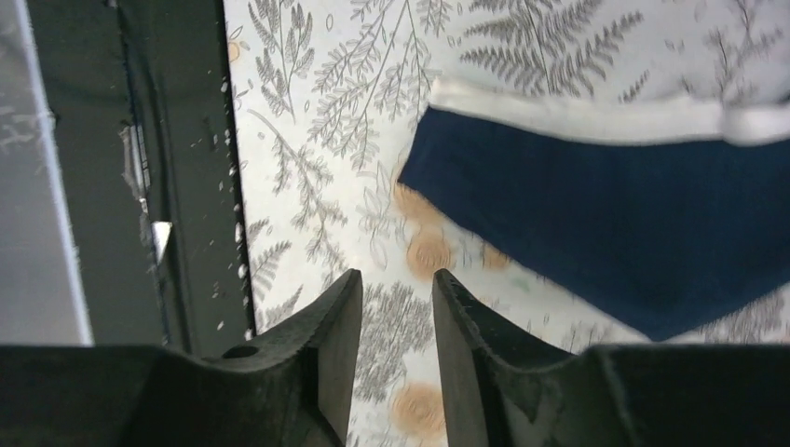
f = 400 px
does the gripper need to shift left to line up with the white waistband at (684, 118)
no
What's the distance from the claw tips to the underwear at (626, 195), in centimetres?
14.5
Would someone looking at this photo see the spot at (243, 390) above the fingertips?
no
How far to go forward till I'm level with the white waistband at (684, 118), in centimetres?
9.7
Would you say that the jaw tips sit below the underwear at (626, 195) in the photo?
yes
